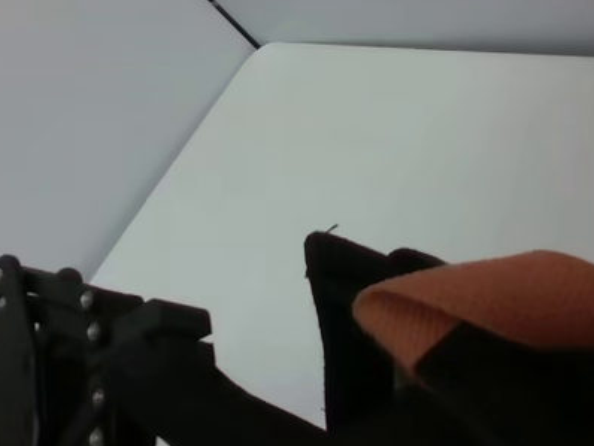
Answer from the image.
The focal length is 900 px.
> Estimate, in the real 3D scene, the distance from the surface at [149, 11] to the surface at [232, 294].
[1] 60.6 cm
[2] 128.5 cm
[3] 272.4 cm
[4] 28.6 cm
4
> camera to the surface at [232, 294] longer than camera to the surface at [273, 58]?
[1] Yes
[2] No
2
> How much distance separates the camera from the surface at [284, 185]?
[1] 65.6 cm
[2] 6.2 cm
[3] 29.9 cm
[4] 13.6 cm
1
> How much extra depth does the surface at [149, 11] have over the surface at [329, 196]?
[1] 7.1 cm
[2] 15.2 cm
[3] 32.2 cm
2
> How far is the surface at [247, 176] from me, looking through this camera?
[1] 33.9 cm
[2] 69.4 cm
2
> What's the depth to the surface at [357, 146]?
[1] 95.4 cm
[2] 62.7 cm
2
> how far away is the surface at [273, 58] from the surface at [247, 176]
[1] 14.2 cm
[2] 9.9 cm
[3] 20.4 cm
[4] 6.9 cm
1
